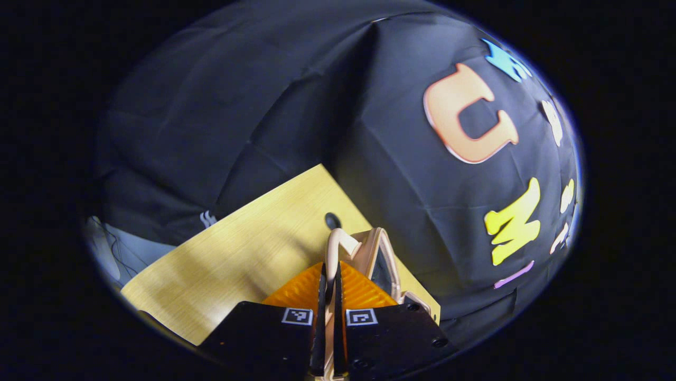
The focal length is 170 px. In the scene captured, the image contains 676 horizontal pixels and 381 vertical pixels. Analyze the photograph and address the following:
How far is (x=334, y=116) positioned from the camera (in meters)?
0.39

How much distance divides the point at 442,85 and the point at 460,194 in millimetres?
335

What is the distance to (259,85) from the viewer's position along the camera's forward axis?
28.0 centimetres

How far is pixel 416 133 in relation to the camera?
34.9cm

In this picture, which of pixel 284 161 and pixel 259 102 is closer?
pixel 259 102

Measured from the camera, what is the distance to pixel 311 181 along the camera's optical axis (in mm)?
378

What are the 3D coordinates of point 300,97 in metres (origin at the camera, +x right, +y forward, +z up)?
(-0.093, 0.353, 0.273)

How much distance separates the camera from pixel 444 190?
385 millimetres

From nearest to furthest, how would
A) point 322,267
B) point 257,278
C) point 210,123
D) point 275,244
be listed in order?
point 322,267, point 257,278, point 275,244, point 210,123

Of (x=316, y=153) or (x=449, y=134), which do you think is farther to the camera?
(x=316, y=153)

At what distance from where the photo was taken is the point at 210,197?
1.667 feet

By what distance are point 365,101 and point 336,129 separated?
0.372 feet

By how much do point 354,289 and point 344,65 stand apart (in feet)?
1.53

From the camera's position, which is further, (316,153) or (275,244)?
(316,153)

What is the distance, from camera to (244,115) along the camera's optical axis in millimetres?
338

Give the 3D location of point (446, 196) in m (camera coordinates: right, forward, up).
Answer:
(0.297, 0.389, -0.012)

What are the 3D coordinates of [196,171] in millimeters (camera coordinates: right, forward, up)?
(-452, 393, 77)

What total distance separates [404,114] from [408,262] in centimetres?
54.4

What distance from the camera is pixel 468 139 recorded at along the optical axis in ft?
1.02

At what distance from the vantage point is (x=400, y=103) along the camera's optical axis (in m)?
0.33

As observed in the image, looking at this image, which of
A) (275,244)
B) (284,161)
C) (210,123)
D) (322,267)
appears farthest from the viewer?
(284,161)

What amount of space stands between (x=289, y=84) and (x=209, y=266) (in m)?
0.44

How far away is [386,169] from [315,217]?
22.6 cm
